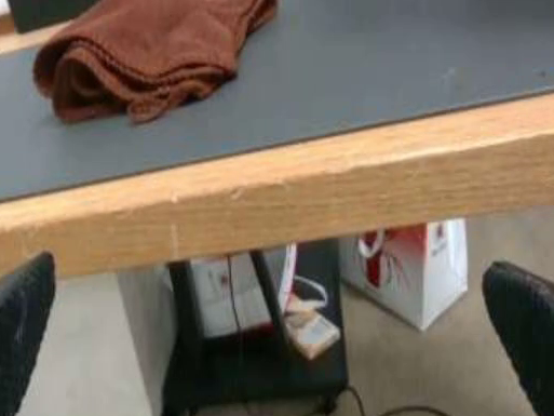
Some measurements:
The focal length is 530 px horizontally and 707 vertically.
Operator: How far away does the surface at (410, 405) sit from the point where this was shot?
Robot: Roughly 123 cm.
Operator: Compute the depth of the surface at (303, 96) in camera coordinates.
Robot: Roughly 32 cm.
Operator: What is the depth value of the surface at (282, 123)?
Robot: Roughly 30 cm.
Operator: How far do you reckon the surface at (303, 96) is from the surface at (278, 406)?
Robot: Roughly 105 cm.
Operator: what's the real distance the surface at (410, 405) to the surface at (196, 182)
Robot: Roughly 109 cm.
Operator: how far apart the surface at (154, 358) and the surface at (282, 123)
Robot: Roughly 105 cm.
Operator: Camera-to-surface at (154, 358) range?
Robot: Roughly 126 cm.
